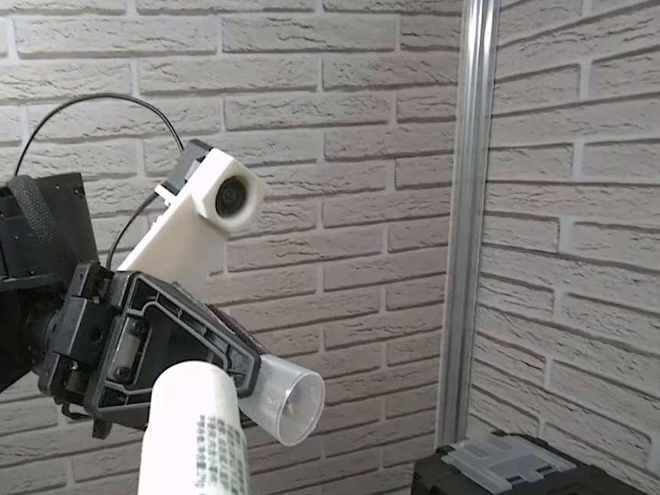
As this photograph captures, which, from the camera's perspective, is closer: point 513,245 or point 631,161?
point 631,161

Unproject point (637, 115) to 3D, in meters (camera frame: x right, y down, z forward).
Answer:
(0.343, -0.137, 0.741)

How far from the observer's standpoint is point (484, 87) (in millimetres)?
921

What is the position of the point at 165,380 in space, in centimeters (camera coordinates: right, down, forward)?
(-4.2, 3.1, 12.3)

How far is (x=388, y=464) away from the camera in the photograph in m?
0.969

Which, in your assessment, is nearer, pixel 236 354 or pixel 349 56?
pixel 236 354

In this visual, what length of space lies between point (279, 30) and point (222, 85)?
0.110 metres

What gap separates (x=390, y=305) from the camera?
92.2 cm

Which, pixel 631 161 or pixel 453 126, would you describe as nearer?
pixel 631 161

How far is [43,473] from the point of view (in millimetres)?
673

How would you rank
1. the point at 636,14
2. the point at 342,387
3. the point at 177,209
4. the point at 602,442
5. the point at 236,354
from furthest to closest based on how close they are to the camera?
the point at 342,387 > the point at 602,442 > the point at 636,14 > the point at 177,209 > the point at 236,354

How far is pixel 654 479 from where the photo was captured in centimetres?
72.9

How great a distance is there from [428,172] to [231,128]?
341 mm

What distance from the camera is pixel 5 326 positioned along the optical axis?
0.256m

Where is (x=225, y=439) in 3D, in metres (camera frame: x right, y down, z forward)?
(-0.023, 0.039, 0.108)

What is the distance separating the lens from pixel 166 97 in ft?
2.305

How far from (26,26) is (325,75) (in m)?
0.415

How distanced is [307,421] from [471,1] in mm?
838

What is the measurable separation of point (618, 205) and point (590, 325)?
0.495 ft

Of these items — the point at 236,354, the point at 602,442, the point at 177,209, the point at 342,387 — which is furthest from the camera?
the point at 342,387

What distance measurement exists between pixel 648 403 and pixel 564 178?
289 millimetres

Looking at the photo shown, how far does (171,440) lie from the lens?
0.104 metres

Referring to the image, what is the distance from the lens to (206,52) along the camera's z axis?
28.45 inches
